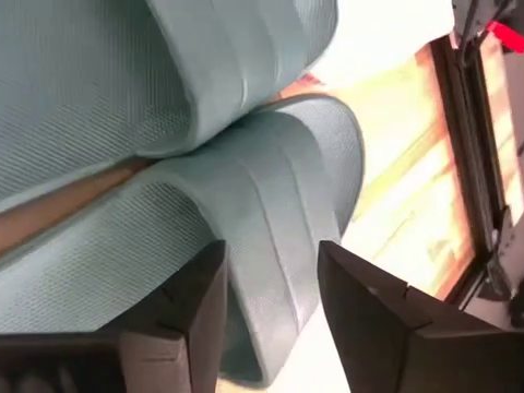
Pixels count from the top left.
Compute the displacement from the fingertips to the teal strap at (271, 186) in the end-effector frame. Reply in plain English.
1 millimetre to the left, 11 millimetres up and 33 millimetres forward, relative to the hand.

